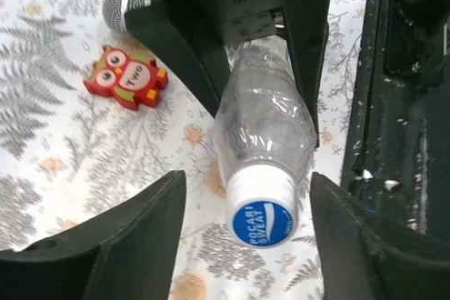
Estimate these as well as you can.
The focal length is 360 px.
To push the microphone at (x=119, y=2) away from the gripper, which side of it should your hand go on, right or left, as seen from the camera? -> right
If this photo were flipped top-to-bottom, would the cap at (x=261, y=191) be to the left or right of the microphone? -> right
Would a hand coming straight in from the left edge of the frame pass the red owl block at (x=127, y=77)'s horizontal position before reaching the cap at (x=261, y=191)'s? -> yes
A gripper starting at the camera moves straight at a fixed speed. Which of the red owl block at (x=127, y=77) or the cap at (x=261, y=191) takes less time to reach? -> the cap
